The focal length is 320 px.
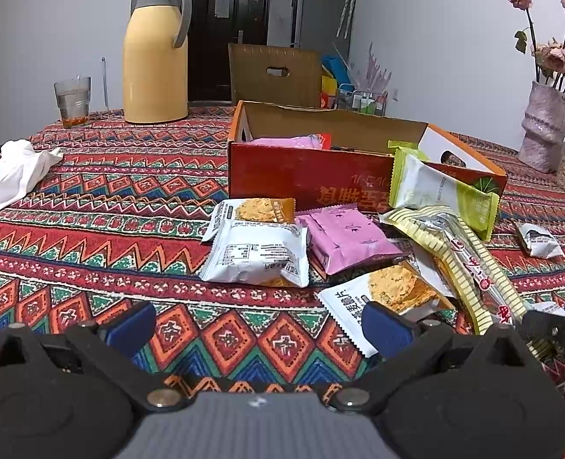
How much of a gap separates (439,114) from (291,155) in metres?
1.458

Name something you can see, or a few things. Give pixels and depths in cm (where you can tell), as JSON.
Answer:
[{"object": "yellow thermos jug", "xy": [155, 53], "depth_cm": 51.3}, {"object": "pink packet", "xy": [290, 140]}, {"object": "long yellow-silver pack", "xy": [467, 260], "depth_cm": 21.0}, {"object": "red cardboard box", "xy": [307, 177], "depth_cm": 29.8}, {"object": "glass", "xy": [72, 101]}, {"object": "white packet", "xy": [260, 256], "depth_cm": 21.6}]

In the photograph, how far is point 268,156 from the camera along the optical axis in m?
0.285

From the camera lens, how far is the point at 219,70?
431.0 centimetres

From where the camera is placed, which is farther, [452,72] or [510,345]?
[452,72]

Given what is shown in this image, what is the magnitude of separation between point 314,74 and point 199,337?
126.3 cm

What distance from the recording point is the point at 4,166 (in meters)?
0.299

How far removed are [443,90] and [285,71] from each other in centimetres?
80.2

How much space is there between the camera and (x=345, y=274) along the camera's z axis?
24.7cm

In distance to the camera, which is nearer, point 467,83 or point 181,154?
point 181,154

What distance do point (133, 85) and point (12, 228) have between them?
0.415 m

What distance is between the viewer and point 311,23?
2610 mm

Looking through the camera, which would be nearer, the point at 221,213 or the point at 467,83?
the point at 221,213

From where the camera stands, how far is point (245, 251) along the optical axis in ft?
0.720

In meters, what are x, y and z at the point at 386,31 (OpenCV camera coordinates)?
(0.774, -1.405, 1.911)

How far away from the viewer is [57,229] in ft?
0.827

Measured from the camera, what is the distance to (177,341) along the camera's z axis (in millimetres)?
174

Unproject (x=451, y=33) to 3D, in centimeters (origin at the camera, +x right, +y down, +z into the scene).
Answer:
(83.6, -93.6, 118.8)
